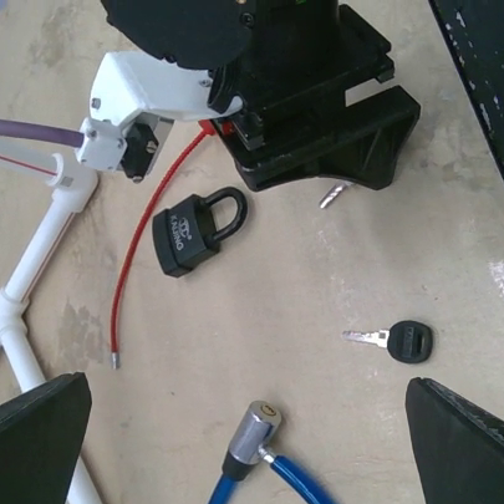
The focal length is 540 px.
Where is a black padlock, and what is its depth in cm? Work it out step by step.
Location: (187, 237)
Edge pixels: (187, 199), (214, 255)
Size in pixels = √((214 − 187)² + (255 − 199)²) = 62 px
Actual size ≈ 5.2 cm
Depth = focal length × actual size / size in pixels = 540 × 5.2 / 62 = 45.3 cm
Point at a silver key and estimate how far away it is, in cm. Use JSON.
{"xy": [364, 336], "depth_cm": 35.6}
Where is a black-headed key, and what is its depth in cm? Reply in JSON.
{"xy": [407, 341], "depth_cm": 33.2}
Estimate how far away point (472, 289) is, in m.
0.318
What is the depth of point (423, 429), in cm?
13.3
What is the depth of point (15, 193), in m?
0.665
